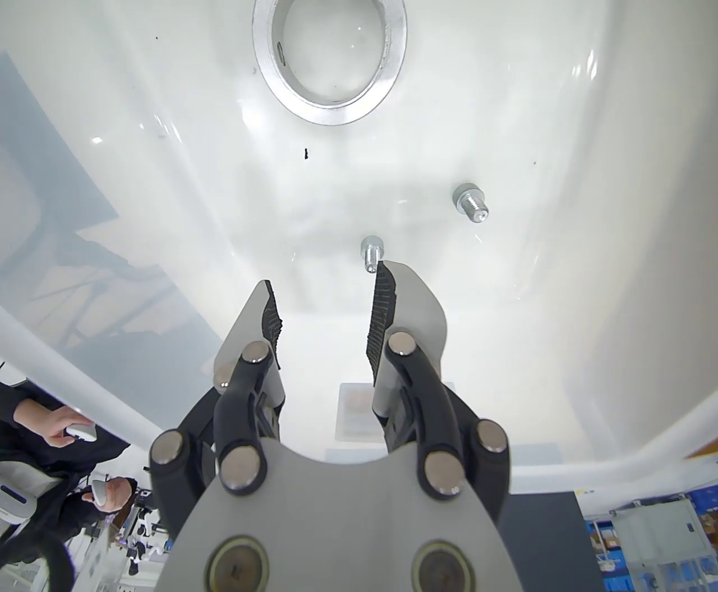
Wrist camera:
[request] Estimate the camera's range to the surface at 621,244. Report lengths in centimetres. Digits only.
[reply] 12.9
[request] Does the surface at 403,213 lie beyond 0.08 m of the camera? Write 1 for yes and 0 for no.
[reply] 1
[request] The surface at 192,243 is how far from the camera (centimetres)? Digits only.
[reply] 15.7
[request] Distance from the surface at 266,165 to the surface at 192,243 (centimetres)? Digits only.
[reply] 7.0
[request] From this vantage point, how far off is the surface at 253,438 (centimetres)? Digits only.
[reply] 6.2
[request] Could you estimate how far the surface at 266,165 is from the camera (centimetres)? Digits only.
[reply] 12.4
